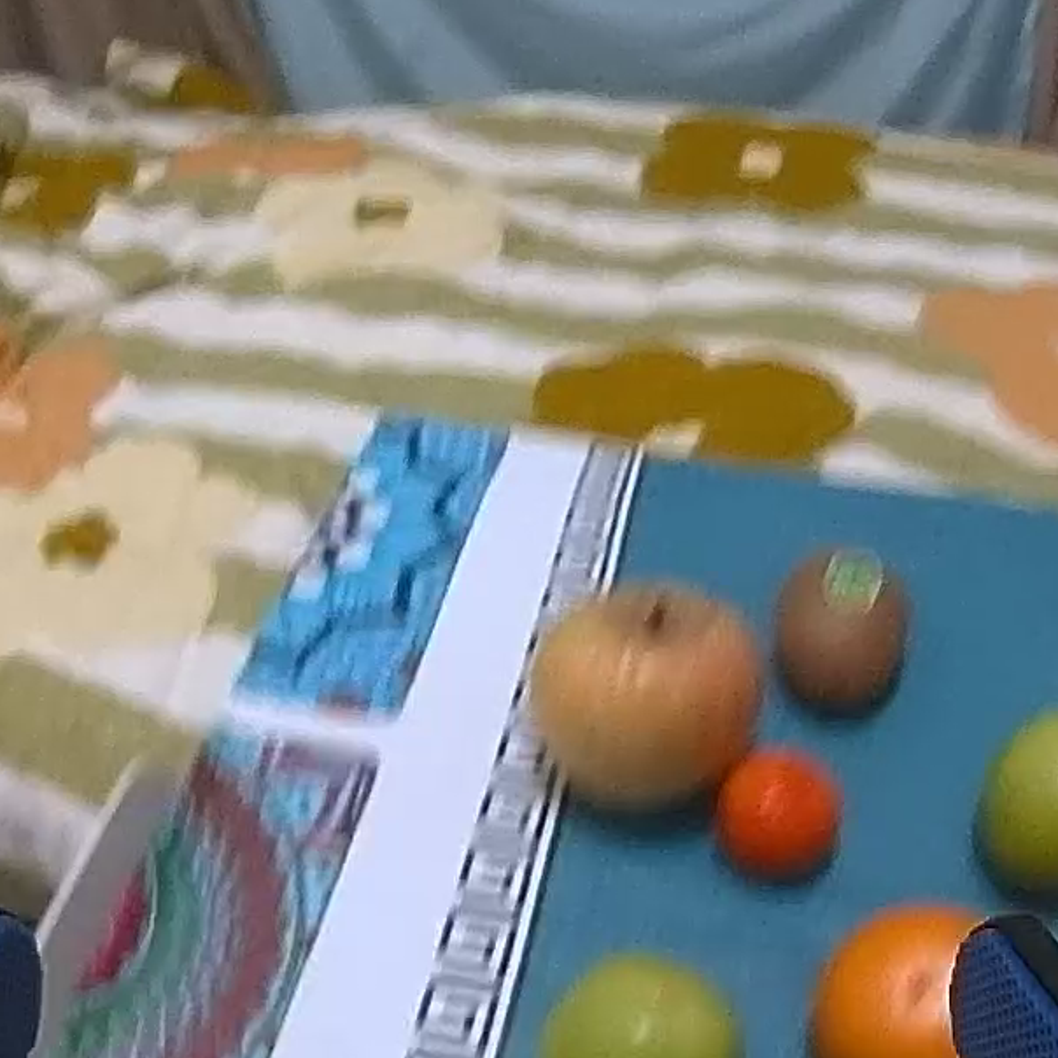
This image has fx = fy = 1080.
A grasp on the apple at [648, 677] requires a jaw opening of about 0.072m.
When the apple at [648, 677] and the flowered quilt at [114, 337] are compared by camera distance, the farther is the flowered quilt.
